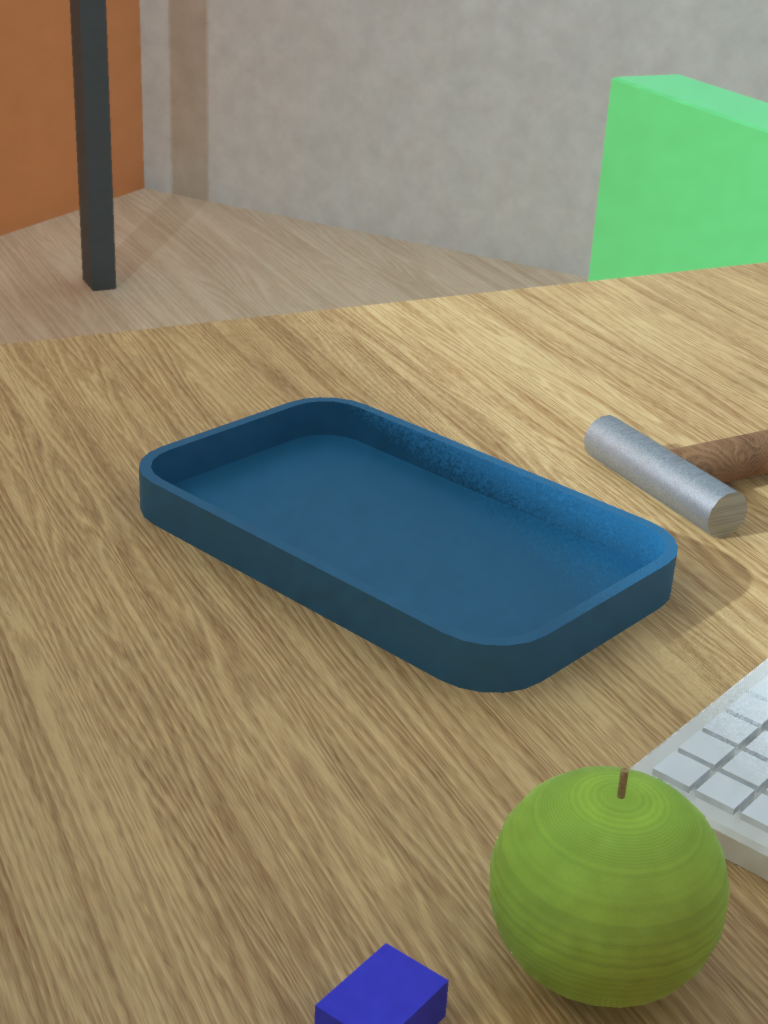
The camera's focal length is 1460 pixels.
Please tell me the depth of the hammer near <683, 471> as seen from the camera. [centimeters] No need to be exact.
78 centimeters
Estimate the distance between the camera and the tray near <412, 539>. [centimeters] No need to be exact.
75 centimeters
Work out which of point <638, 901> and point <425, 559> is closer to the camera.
point <638, 901>
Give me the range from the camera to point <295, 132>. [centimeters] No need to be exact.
405 centimeters
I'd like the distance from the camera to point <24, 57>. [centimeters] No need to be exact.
378 centimeters
